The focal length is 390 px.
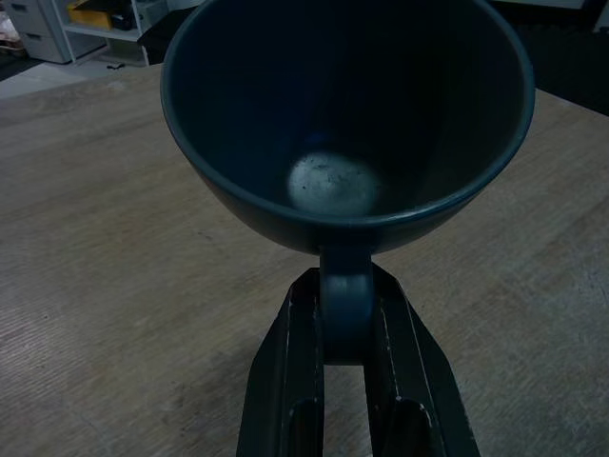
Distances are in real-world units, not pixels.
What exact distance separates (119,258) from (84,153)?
0.147 m

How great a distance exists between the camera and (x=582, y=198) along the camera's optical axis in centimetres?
32.1

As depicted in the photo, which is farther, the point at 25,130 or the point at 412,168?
the point at 25,130

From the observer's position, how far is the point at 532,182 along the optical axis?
0.331 m

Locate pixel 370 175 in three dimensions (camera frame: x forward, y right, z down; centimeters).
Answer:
(15.4, 2.2, -2.1)

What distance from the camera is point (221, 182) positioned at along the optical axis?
2.89 inches

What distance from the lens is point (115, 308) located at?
0.760 ft

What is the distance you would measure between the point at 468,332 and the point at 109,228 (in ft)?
0.828

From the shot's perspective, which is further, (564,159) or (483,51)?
(564,159)

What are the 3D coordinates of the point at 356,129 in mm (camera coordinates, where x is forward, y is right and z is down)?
(152, 16, -39)

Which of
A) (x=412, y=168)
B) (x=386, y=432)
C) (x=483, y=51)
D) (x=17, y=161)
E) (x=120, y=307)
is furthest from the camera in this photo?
(x=17, y=161)

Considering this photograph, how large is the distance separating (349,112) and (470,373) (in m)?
0.154

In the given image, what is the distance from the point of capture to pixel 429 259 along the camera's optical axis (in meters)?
0.267

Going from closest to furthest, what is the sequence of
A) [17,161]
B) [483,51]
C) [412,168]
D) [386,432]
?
[386,432] < [483,51] < [412,168] < [17,161]

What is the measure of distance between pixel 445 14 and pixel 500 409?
0.187 meters

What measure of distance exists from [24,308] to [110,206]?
97mm

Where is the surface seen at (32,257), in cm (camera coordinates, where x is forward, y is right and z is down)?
(25.9, -18.9, 2.0)

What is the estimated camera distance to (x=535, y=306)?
245 mm

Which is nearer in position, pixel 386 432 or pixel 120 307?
pixel 386 432

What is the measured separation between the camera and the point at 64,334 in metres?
0.218

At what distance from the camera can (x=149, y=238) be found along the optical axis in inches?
10.83

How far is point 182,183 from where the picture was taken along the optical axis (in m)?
0.322

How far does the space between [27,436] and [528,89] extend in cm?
24.1
